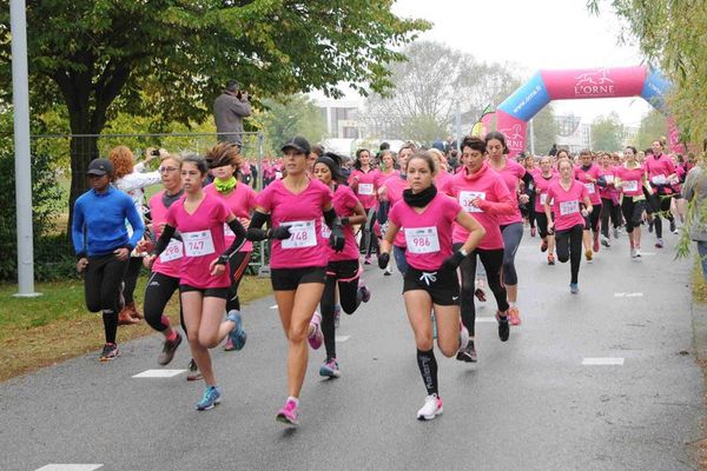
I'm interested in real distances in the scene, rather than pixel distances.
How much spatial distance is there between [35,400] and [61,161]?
9.82 m

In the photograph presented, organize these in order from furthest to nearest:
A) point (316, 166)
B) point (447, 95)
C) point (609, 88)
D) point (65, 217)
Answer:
point (447, 95) > point (609, 88) > point (65, 217) > point (316, 166)

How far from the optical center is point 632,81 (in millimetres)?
31703

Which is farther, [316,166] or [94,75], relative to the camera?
[94,75]

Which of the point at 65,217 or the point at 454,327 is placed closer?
the point at 454,327

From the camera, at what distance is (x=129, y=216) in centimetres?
991

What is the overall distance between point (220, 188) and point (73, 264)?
8.44m

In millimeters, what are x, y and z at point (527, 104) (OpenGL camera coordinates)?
(5517, 4171, -34094)

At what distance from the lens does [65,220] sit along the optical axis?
57.7ft

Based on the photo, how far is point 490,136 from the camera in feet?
34.8

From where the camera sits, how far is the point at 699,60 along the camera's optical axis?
7430 millimetres

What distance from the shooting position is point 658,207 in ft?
68.8

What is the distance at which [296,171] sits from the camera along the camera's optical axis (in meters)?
7.32

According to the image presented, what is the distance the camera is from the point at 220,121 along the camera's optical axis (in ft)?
54.1

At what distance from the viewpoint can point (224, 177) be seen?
30.3 ft

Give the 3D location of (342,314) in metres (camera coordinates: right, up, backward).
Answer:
(-0.13, -0.93, -12.62)

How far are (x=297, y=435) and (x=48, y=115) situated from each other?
879 inches

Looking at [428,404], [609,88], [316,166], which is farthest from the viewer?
[609,88]

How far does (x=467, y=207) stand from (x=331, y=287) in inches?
61.9

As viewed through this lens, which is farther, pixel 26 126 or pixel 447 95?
pixel 447 95

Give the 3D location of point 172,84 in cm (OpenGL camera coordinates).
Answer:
(-381, 319, -2264)

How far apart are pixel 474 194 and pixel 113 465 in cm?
450

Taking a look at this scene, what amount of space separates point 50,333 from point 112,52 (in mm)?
7804
